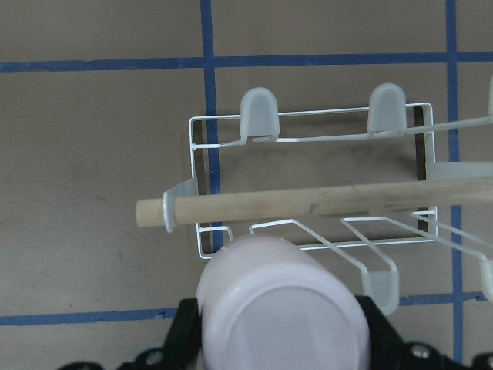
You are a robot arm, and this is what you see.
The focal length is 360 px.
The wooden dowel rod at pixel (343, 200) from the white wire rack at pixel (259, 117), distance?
0.060 m.

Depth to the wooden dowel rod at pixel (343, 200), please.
0.173 m.

